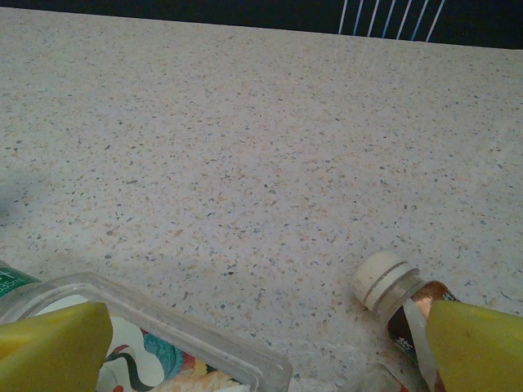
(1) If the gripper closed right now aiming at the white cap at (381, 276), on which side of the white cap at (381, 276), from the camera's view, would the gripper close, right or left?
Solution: Left.
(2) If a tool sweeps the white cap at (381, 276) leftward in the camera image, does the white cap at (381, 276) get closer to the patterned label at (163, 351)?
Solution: Yes.
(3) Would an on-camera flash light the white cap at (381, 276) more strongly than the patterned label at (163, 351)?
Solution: No.
